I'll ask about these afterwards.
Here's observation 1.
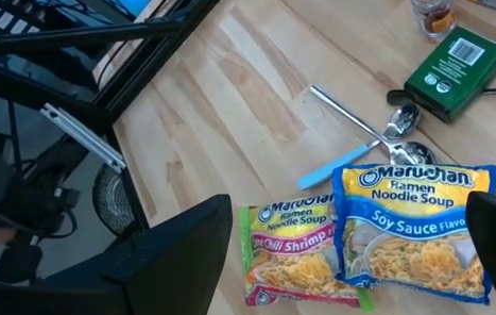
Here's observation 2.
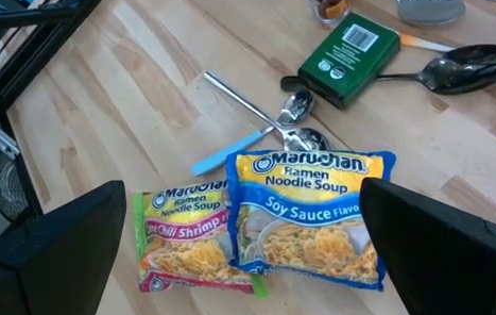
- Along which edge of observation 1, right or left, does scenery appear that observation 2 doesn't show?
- left
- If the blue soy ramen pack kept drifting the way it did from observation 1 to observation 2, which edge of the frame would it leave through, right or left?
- left
